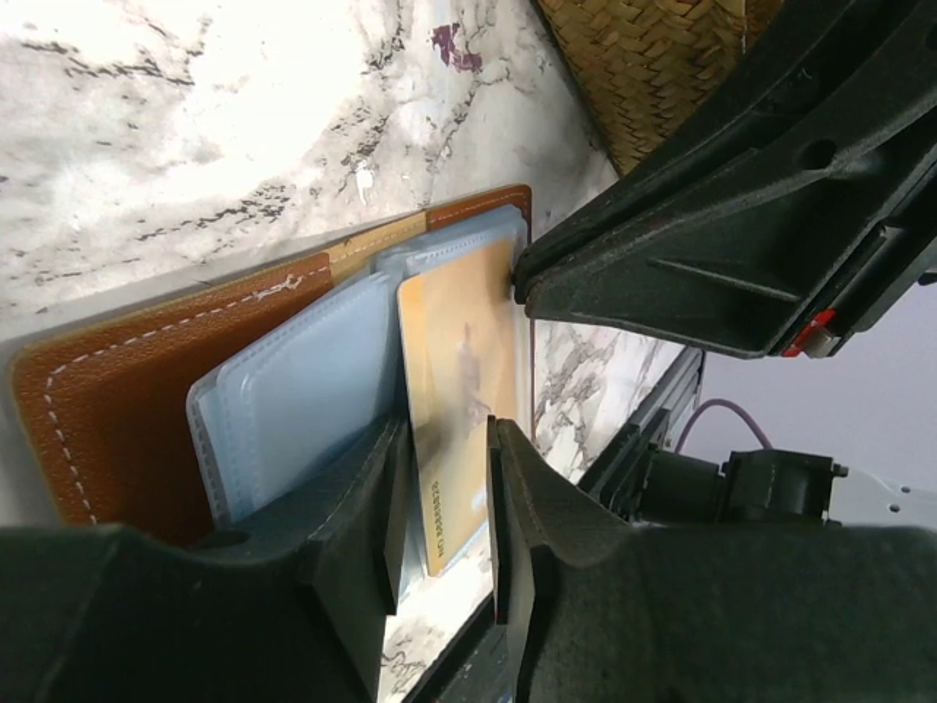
In the photo, does the wicker basket at pixel column 649, row 59 need to be moved right or left to come in line with the stationary gripper?
A. right
B. left
B

can you tell me if the tan-gold card at pixel column 460, row 325 is down or up from the wicker basket at pixel column 649, row 59 in the picture?
A. up
B. down
B

The tan-gold card at pixel column 460, row 325 is fixed in place; which horizontal direction should the wicker basket at pixel column 649, row 59 be shifted to reach it?
A. right
B. left
B

